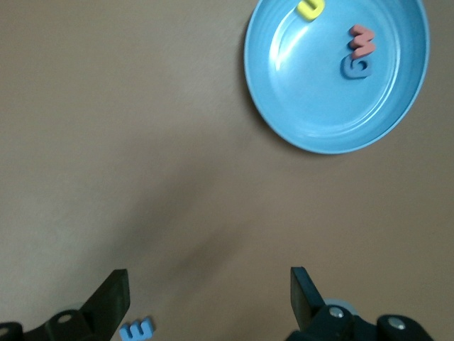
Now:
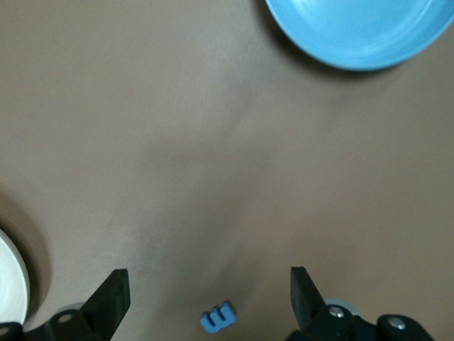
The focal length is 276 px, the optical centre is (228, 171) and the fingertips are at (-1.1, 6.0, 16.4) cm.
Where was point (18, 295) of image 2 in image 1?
out of view
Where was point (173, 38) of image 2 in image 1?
[160, 77]
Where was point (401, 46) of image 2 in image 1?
[340, 142]
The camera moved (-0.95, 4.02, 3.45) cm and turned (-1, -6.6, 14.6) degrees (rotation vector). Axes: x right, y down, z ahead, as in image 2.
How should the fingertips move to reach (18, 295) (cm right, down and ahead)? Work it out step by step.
Match in image 1: out of view, so can't triangulate
Depth by eye ≈ 28.6 cm
Right of the camera ≈ -22.1 cm
Down from the camera ≈ 13.0 cm
From the fingertips = (right, down, depth) - fingertips = (-22.1, 13.0, 28.6) - (-1.1, 6.0, 16.4) = (-21.0, 7.0, 12.2) cm
Between the fingers? no
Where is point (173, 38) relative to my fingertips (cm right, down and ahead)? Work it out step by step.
Match in image 1: (160, 77)
Lens distortion: small
With the camera's turn undone = (160, 77) rotated by (1, 6.6, -14.6) degrees = (171, 90)
Parallax in y = 90 - 38 = 52 px
Pixels from centre = 90 - 171 = -81 px
Depth = (focal length × move down - pixels from centre × move ahead) / parallax = (276 × 4.02 - (-81) × 3.45) / 52 = (1109.52 - (-279.45)) / 52 = 1388.97 / 52 = 26.7 cm
Right of the camera ≈ -5.4 cm
Down from the camera ≈ -13.0 cm
From the fingertips = (right, down, depth) - fingertips = (-5.4, -13.0, 26.7) - (-1.1, 6.0, 16.4) = (-4.3, -19.0, 10.3) cm
Between the fingers? no
